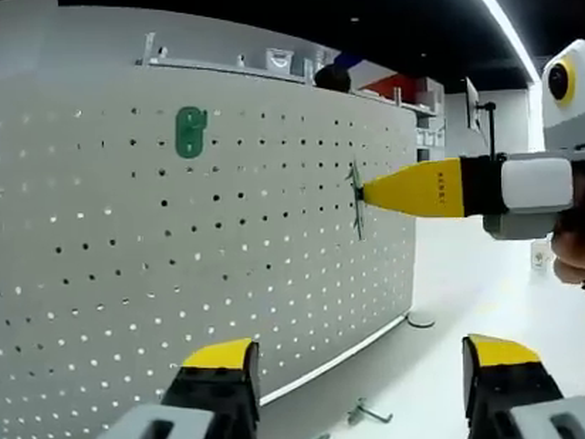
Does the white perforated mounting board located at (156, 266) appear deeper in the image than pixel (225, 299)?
No

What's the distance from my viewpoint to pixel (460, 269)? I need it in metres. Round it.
0.70 metres

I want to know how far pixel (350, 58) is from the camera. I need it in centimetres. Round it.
372 centimetres

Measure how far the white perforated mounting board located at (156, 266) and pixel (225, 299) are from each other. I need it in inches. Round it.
3 inches

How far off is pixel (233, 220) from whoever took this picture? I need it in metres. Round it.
0.29 metres

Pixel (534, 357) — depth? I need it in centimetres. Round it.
7 centimetres

